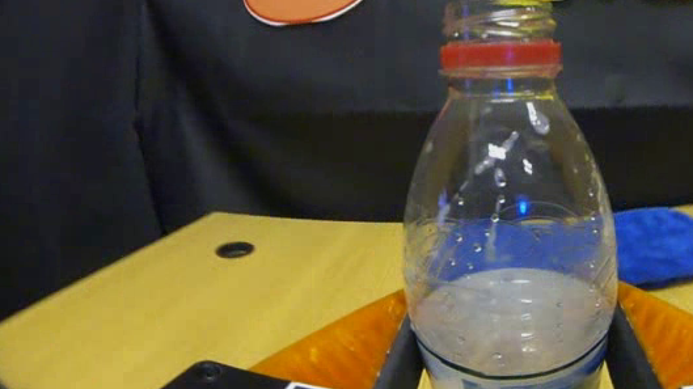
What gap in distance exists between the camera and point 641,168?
425 millimetres

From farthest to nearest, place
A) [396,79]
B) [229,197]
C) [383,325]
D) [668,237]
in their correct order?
[229,197] > [396,79] > [668,237] > [383,325]

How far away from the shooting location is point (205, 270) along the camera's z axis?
1.549 feet

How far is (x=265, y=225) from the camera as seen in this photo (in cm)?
61.4

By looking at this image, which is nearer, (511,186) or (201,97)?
(511,186)

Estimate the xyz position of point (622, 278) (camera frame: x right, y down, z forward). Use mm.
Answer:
(227, 95, 297)

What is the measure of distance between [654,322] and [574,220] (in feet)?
0.167

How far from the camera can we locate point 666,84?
0.370 m

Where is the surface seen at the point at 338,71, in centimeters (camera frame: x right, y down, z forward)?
(-1.7, -18.4, 54.3)

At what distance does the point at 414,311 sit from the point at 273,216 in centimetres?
58.9

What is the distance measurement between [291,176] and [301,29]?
24.0 cm

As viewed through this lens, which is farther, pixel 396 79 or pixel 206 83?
pixel 206 83

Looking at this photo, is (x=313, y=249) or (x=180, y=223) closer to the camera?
(x=313, y=249)

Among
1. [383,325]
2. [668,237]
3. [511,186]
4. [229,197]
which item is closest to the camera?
[511,186]

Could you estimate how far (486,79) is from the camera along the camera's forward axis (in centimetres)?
8.5

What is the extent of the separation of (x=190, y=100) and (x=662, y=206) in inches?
29.89

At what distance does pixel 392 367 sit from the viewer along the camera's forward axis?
105mm

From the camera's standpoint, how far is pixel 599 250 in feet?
0.290

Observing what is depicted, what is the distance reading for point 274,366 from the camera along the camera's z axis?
108mm

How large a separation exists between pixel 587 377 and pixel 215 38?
0.673 metres

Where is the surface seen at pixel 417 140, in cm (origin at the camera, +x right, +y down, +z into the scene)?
(9.1, -7.9, 52.6)

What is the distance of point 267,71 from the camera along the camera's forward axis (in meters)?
0.586

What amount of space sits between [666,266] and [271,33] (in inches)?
23.53
